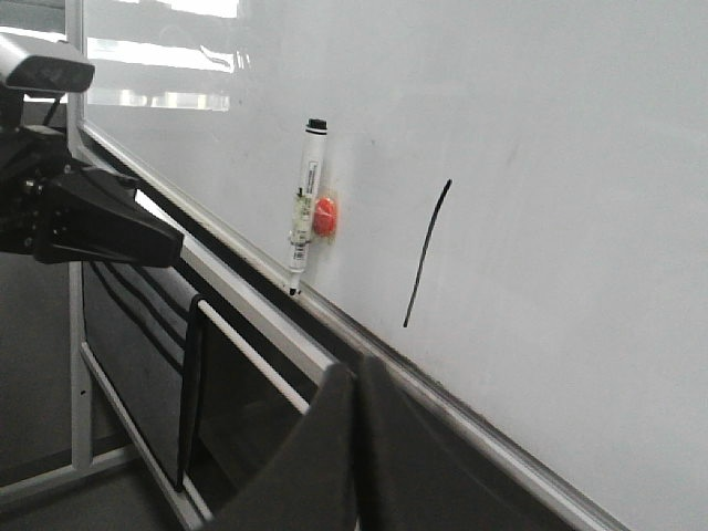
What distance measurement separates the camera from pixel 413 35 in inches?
12.82

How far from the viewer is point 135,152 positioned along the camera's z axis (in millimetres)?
688

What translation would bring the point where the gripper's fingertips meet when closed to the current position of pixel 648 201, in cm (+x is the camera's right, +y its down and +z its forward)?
(12.5, -5.4, 11.9)

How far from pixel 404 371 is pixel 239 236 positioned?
23.1cm

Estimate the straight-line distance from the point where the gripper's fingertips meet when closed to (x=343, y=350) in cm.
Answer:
30.0

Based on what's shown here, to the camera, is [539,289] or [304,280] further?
[304,280]

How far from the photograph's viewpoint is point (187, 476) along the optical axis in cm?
71.5

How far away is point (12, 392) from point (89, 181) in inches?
36.09

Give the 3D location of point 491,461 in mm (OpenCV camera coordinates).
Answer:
(77, 121, 316)

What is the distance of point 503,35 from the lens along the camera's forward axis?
0.280 meters

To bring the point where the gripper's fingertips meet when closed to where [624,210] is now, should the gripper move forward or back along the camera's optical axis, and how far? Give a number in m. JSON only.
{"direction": "forward", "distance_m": 0.128}

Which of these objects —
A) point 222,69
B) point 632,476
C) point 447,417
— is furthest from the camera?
point 222,69

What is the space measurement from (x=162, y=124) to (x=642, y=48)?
1.700ft

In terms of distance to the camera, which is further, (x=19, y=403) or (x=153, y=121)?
(x=19, y=403)

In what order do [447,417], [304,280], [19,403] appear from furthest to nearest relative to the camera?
[19,403] > [304,280] > [447,417]

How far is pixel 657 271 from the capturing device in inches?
9.34

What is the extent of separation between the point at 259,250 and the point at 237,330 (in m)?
0.110

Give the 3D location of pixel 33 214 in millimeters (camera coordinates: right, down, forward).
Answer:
(-174, -21, 294)

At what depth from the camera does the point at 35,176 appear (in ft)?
0.968

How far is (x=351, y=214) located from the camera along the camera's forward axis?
38.7 centimetres

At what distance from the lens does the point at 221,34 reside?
49.9 cm

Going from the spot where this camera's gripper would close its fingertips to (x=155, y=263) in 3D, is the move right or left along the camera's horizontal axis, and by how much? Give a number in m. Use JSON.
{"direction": "left", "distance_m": 0.115}

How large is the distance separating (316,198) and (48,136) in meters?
0.177

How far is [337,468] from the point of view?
2.89 inches

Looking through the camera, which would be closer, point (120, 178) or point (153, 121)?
point (120, 178)

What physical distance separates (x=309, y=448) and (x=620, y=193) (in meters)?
0.215

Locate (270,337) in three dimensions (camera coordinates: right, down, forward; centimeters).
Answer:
(-7.9, 7.5, 48.4)
